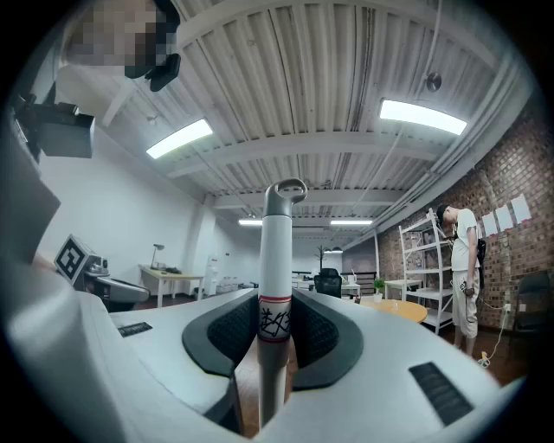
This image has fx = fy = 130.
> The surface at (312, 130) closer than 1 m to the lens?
No.
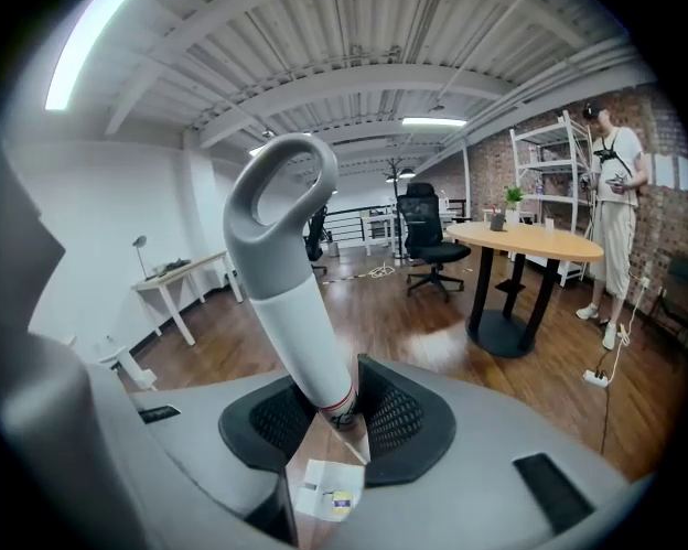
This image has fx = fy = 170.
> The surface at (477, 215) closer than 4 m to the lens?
No.
